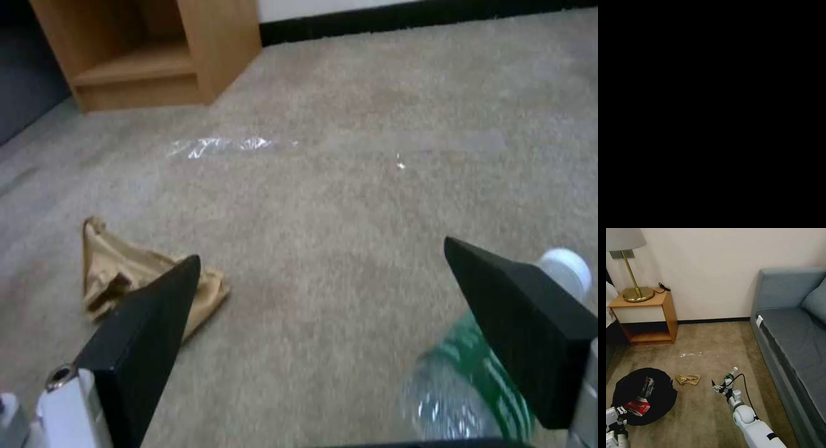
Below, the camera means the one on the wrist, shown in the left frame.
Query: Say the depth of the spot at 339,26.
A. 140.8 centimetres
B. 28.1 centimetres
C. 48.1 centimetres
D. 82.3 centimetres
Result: D. 82.3 centimetres
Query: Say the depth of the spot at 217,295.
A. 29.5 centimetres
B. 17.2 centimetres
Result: A. 29.5 centimetres
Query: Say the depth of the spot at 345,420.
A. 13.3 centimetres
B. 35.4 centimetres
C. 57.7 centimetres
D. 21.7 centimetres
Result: D. 21.7 centimetres
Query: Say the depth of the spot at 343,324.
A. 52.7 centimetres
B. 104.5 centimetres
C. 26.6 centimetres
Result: C. 26.6 centimetres
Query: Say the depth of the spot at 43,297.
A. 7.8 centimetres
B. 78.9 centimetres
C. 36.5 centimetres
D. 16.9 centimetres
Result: C. 36.5 centimetres
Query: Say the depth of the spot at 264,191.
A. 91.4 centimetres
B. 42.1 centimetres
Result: B. 42.1 centimetres
